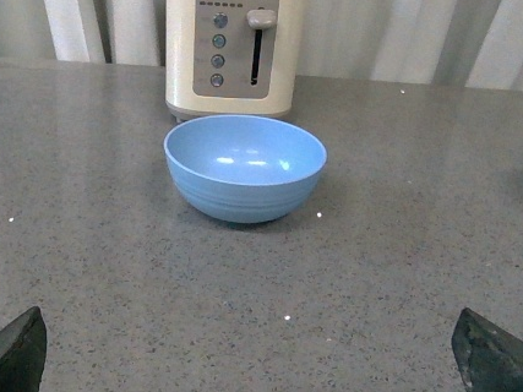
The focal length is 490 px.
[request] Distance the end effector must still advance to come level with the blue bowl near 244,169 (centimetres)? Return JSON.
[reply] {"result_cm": 35.4}
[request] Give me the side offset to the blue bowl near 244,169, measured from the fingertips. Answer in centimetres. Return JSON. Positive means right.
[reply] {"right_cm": 3.5}
